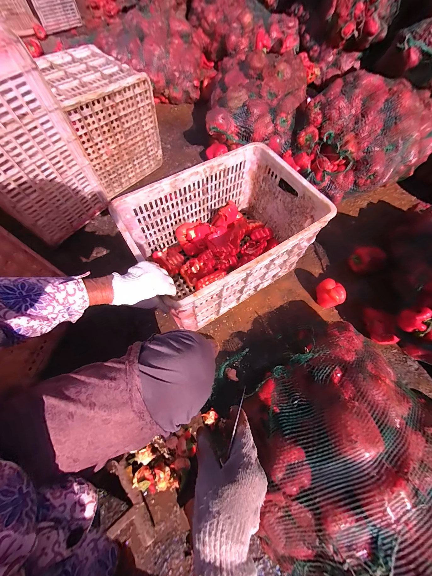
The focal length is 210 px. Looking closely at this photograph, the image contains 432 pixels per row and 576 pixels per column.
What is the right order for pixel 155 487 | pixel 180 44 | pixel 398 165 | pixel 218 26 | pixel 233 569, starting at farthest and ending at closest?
pixel 218 26, pixel 180 44, pixel 398 165, pixel 155 487, pixel 233 569

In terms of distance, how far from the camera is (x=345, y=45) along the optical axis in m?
1.193

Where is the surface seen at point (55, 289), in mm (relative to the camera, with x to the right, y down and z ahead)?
(-239, 2, 316)

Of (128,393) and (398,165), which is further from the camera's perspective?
(398,165)

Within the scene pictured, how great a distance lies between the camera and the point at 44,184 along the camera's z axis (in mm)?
658

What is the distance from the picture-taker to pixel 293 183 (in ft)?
2.138

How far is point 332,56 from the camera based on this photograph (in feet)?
4.138

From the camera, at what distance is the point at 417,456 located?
41.0 centimetres

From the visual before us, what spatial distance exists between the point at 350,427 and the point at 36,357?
80.1cm

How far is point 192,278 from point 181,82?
118.5 centimetres

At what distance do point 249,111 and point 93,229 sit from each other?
825 millimetres

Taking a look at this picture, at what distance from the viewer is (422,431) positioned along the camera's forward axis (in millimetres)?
445

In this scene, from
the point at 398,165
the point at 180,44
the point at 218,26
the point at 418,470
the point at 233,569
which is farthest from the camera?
the point at 218,26

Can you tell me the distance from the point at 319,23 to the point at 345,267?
1583mm

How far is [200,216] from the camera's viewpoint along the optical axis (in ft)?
2.580

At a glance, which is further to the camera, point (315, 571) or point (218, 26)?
point (218, 26)

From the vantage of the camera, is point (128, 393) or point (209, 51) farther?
point (209, 51)

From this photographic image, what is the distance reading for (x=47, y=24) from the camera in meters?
1.459

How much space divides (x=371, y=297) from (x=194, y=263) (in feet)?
2.079

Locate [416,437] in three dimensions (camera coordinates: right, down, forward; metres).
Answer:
(0.409, 0.307, 0.434)

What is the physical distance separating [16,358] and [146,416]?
1.733 feet

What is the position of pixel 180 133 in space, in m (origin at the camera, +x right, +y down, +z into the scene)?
(-0.197, -0.851, 1.168)

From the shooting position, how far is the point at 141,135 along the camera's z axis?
86.4cm
